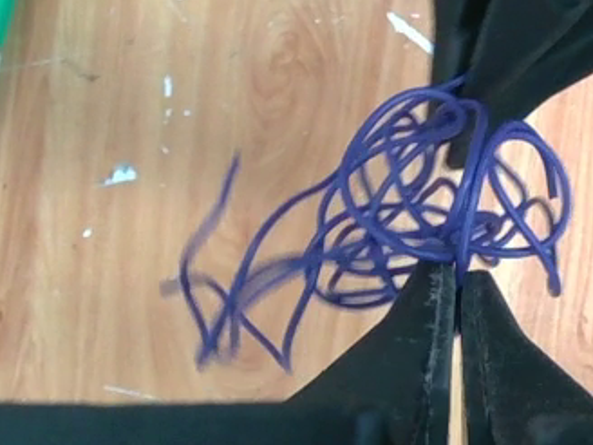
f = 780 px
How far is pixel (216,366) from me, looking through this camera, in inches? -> About 14.1 in from the camera.
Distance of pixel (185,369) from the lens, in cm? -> It's 35.8 cm away.
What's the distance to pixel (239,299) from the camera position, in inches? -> Around 13.9 in.
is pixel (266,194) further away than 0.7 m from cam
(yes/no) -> no
